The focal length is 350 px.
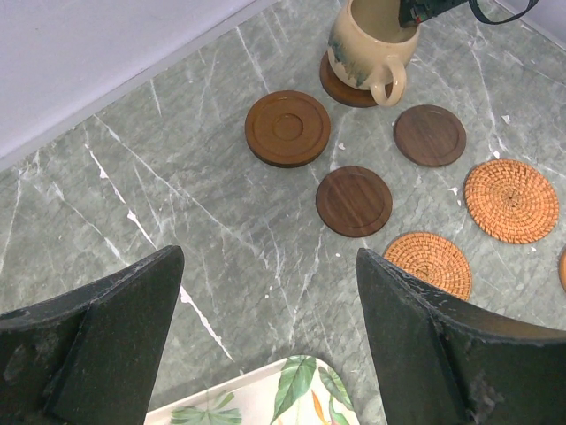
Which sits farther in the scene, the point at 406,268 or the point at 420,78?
the point at 420,78

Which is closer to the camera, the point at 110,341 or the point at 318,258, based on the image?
the point at 110,341

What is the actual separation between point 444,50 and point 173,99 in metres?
0.388

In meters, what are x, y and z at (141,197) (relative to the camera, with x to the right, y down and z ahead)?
(-0.175, -0.021, 0.429)

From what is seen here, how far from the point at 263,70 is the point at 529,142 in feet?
1.190

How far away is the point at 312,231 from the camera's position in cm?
40.8

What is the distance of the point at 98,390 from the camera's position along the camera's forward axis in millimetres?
83

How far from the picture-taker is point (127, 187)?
434 millimetres

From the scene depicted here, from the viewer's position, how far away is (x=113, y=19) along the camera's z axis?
42.5 centimetres

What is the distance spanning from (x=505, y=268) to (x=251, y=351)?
29.7 centimetres

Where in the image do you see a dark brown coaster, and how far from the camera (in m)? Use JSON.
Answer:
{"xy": [340, 88], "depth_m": 0.461}

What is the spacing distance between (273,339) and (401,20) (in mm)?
363

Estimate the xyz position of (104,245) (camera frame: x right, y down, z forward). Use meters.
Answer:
(-0.211, 0.037, 0.410)

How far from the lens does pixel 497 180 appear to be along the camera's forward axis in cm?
41.5

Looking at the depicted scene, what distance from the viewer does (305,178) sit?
430 millimetres

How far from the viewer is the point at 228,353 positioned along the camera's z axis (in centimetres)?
36.7

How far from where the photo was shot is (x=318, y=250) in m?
0.400

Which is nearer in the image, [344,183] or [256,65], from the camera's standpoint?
[344,183]
